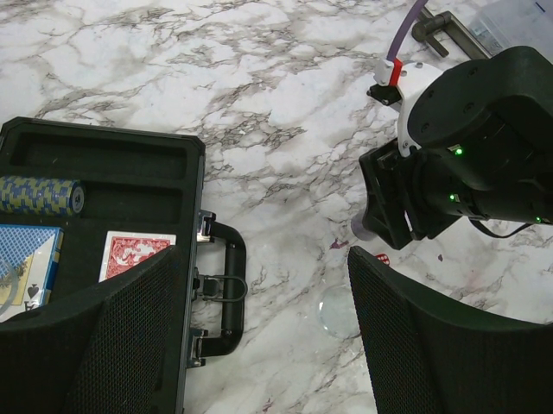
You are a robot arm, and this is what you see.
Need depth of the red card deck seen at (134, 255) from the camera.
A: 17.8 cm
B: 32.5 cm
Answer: B
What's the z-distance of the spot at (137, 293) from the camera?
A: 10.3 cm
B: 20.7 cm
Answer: A
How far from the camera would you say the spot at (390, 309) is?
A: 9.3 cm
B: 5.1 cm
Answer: A
